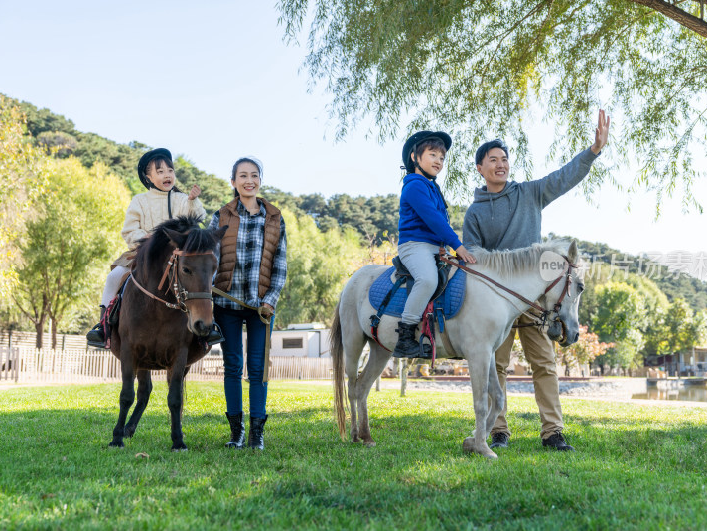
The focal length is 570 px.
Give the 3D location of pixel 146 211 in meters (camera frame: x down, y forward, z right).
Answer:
(-0.51, 5.45, -1.95)

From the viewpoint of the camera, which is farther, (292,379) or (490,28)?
(292,379)

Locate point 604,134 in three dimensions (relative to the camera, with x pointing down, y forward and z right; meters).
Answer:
(-1.11, 4.82, 2.12)

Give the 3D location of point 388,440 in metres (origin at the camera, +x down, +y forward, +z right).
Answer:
(1.63, 5.36, 0.33)

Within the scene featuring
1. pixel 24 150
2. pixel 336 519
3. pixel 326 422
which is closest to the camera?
pixel 336 519

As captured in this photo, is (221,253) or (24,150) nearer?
(221,253)

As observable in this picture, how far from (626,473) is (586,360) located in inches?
1269

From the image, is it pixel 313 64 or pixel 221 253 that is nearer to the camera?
pixel 221 253

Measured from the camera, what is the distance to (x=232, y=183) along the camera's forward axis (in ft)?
17.0

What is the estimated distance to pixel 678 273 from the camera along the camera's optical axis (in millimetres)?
9153

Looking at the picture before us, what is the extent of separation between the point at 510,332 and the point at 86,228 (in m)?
27.4

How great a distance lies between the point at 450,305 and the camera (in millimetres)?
4621

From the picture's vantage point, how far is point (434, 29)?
8.13 m

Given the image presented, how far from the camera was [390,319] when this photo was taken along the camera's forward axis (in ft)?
15.9

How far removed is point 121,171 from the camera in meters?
47.2

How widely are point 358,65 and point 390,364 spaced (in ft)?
74.0

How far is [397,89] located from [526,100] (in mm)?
2637

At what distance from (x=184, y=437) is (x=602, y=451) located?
3.78 meters

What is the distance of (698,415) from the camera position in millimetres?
9109

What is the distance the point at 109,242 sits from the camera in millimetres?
28569

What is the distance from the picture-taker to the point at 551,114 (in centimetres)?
987

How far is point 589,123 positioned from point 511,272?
20.2ft

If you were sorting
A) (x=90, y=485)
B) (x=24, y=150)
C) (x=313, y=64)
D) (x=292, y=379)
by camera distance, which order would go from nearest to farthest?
(x=90, y=485) → (x=313, y=64) → (x=24, y=150) → (x=292, y=379)
